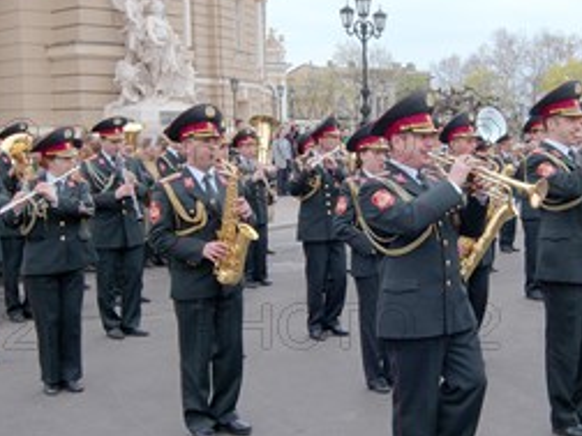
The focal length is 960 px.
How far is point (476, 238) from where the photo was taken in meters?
5.36

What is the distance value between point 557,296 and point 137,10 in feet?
58.4

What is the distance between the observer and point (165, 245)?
245 inches

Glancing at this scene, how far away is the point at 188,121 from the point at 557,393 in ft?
9.54

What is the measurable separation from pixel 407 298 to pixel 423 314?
11 centimetres

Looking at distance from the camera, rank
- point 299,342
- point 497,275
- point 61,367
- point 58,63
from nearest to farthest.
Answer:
point 61,367 → point 299,342 → point 497,275 → point 58,63

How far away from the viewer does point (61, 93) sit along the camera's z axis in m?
22.3

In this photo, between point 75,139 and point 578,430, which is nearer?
point 578,430

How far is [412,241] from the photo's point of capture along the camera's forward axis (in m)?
4.82

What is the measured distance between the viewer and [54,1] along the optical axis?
2225 cm

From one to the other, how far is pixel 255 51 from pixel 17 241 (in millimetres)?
28147

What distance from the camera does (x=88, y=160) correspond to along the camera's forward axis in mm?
9932

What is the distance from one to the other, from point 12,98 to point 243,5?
14.8 metres

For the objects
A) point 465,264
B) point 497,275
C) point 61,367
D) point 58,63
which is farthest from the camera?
point 58,63

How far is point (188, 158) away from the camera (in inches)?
257

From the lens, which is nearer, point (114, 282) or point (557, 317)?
point (557, 317)

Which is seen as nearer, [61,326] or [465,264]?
[465,264]

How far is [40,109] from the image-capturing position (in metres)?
22.6

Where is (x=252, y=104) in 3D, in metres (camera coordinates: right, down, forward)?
(-1.32, -4.01, 34.33)

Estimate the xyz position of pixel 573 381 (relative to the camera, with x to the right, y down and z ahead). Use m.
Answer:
(1.72, 1.00, 5.72)

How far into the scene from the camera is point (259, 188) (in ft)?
35.9

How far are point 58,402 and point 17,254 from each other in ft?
13.6

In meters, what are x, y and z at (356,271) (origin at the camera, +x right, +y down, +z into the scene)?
(0.52, 0.42, 7.57)
